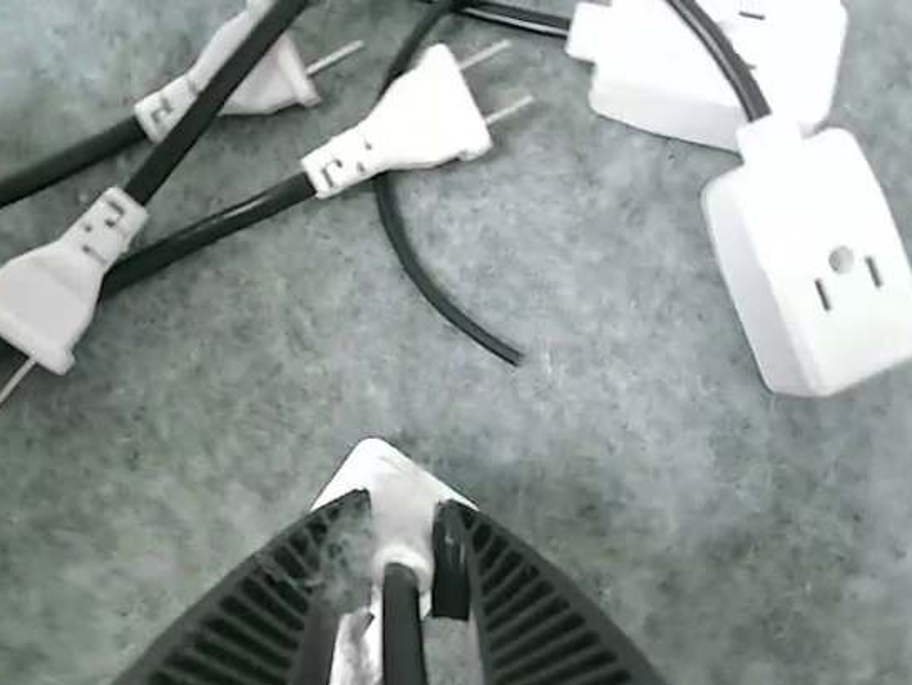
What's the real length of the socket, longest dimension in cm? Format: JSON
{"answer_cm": 5.7}
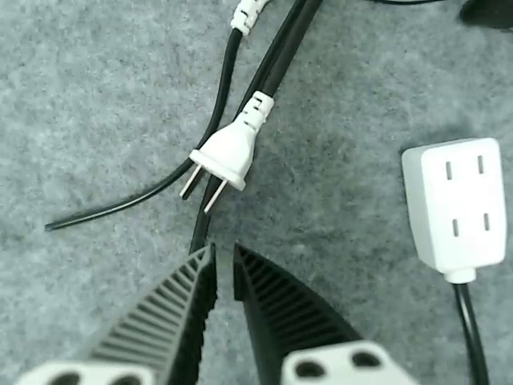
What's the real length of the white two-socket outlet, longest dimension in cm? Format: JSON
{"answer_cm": 4.2}
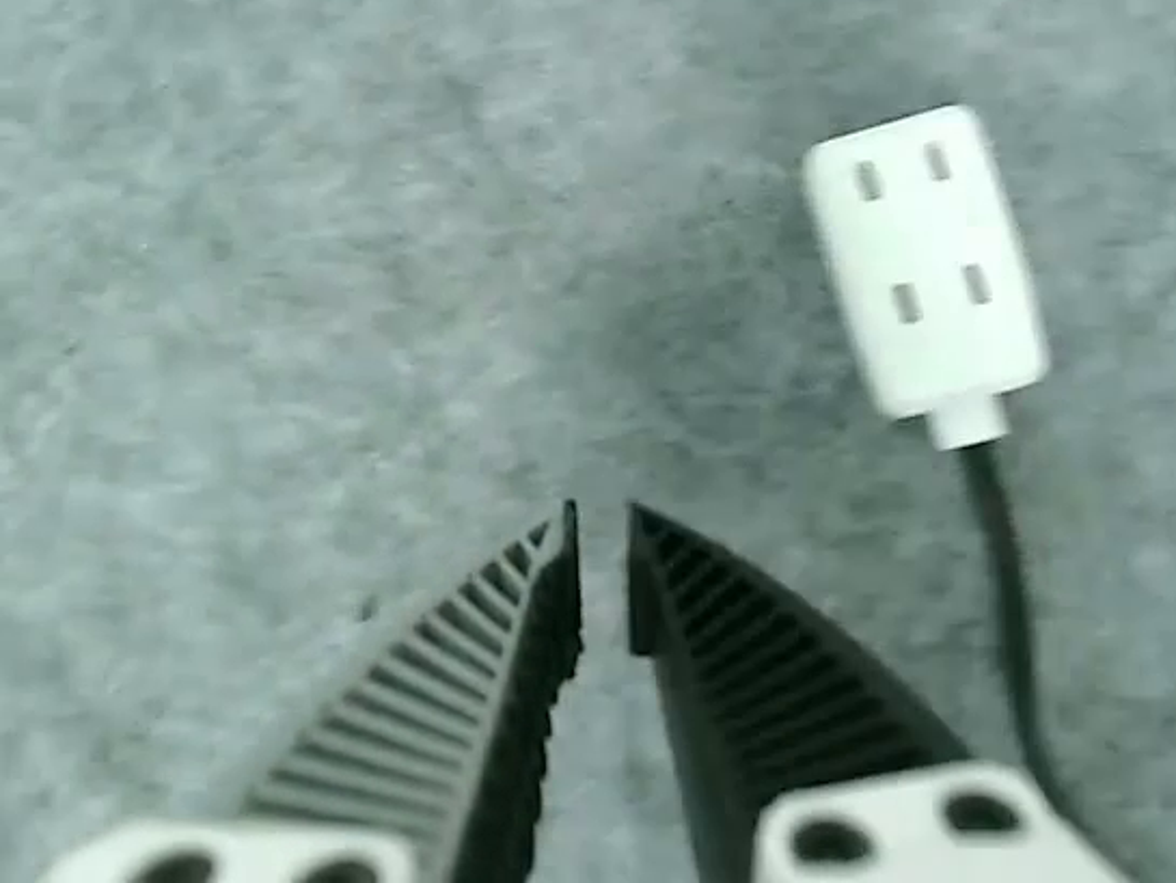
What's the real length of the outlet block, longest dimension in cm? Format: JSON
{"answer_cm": 4.3}
